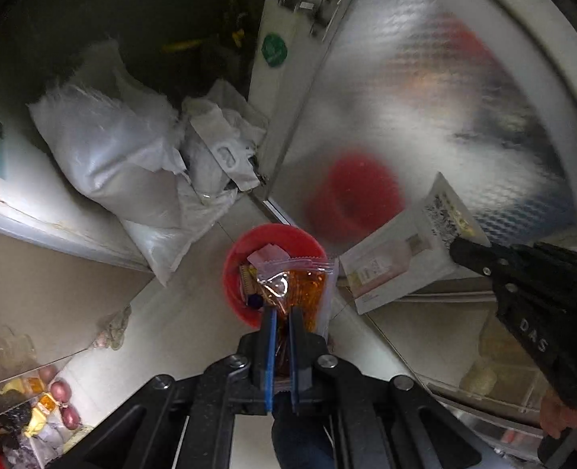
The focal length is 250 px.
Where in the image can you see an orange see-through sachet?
(301,288)

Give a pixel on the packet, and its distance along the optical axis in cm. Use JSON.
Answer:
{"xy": [397, 260], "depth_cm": 17.6}

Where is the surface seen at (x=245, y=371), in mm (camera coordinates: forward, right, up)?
(70, -14, -45)

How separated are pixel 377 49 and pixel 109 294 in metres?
0.605

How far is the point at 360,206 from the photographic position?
38.5cm

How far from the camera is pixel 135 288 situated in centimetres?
52.7

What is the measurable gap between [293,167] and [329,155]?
117 millimetres

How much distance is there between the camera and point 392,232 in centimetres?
18.3

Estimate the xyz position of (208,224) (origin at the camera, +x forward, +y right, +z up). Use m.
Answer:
(0.569, -0.193, 0.027)

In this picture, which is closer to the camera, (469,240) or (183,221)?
(469,240)

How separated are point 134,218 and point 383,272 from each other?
0.457 metres

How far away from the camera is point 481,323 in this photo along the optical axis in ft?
0.953

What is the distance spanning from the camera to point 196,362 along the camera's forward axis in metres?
0.604

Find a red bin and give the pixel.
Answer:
(237, 296)

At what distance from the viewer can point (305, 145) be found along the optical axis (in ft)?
1.253

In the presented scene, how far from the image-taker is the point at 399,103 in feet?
0.666

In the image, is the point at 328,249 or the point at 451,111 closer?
the point at 451,111

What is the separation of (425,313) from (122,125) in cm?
60.3

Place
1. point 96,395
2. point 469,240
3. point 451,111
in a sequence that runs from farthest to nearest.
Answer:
point 96,395 > point 451,111 > point 469,240

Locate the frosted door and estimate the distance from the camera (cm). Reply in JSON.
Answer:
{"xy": [437, 120], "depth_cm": 18.2}

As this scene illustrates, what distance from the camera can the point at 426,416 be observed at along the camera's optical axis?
0.046 meters
